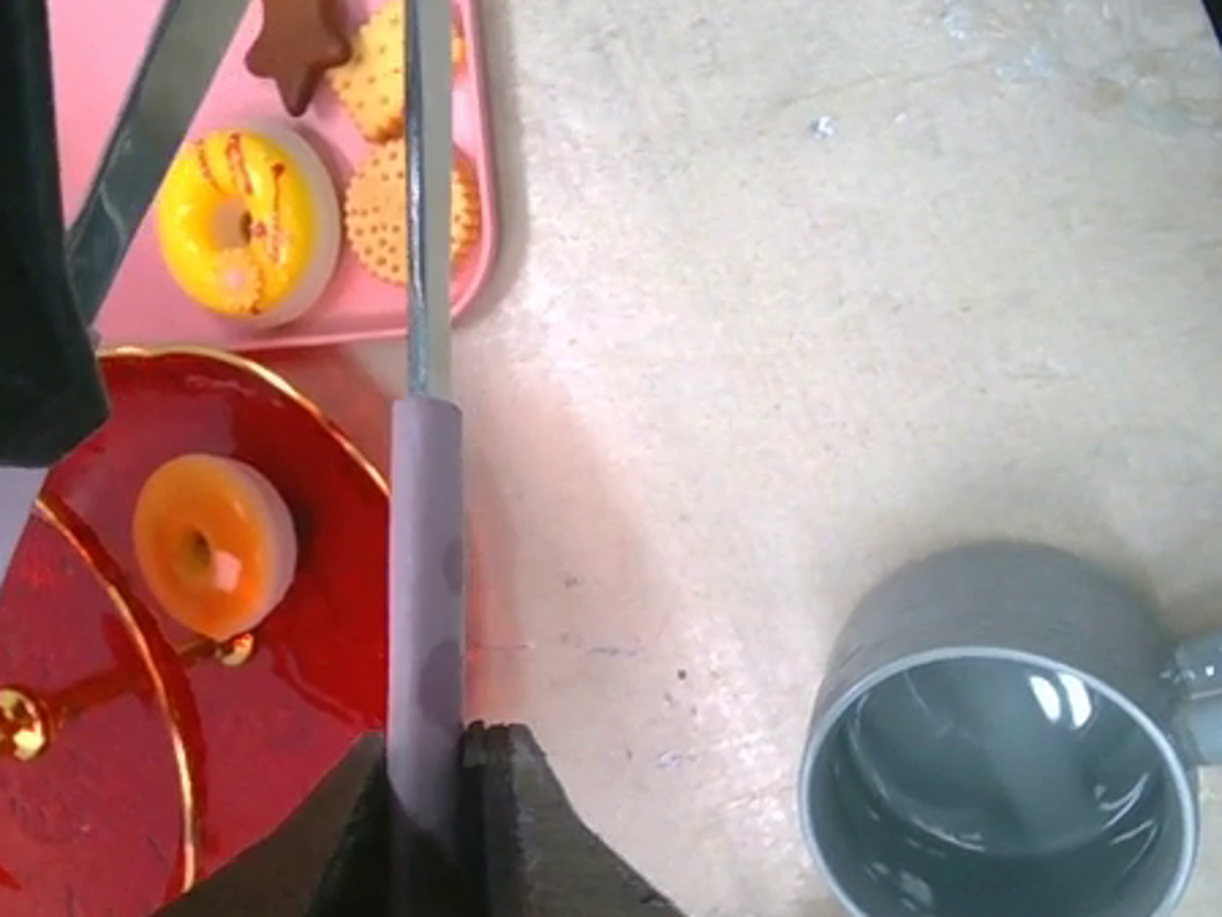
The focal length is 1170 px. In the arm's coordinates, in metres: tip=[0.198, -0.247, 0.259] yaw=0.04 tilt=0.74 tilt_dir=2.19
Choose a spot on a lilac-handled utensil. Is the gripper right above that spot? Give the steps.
Lilac-handled utensil: at (428, 556)
Going straight down, the gripper lands at: (834, 485)
Offset right in the image ≈ 0.002 m
Offset up in the image ≈ 0.029 m, ignoring height (the point only appears below the landing spot because of the viewpoint)
Image right, in the arm's axes = (cos(yaw), sin(yaw)) = (cos(0.04), sin(0.04)) = (0.999, 0.040)
Image up, in the arm's axes = (-sin(yaw), cos(yaw)) = (-0.040, 0.999)
Move = offset right · image right + offset up · image up = 0.002 · (0.999, 0.040) + 0.029 · (-0.040, 0.999) = (0.001, 0.029) m
New position = tip + move = (0.198, -0.247) + (0.001, 0.029) = (0.199, -0.218) m
Distance to move = √(0.001² + 0.029²) = 0.029 m
Lined up (within 0.02 m)? 0.029 ≥ 0.02, so no
